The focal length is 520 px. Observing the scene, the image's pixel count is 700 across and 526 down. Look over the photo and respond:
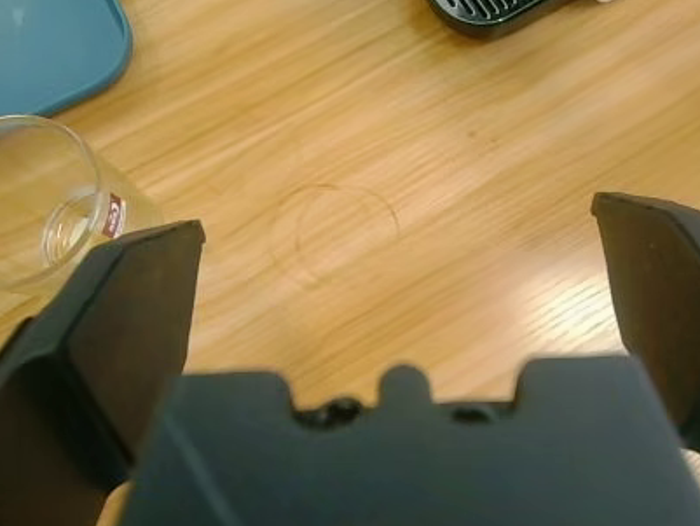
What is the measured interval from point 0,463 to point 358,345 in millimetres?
222

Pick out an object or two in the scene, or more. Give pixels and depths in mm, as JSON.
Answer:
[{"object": "tumbler", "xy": [13, 196], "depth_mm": 311}]

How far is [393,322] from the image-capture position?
28.7 centimetres

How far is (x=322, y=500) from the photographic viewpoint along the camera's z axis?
0.154 ft

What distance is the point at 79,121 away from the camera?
1.042ft

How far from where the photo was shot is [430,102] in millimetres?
309

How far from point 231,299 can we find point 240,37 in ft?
0.526

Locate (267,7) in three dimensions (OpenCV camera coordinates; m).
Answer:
(-0.050, -0.158, 0.326)

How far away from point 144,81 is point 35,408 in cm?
28.6

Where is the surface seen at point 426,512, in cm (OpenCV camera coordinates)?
(0.7, 2.2, 4.5)

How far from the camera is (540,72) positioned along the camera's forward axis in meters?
0.309

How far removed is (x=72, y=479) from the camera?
0.276ft

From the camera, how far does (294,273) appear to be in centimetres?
29.5

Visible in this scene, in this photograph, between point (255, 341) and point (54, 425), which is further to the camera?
point (255, 341)

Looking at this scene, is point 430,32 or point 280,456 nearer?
point 280,456

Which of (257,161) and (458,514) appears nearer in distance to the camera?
(458,514)

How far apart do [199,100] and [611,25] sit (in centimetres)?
25.9

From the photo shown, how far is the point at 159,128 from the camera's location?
0.315 meters
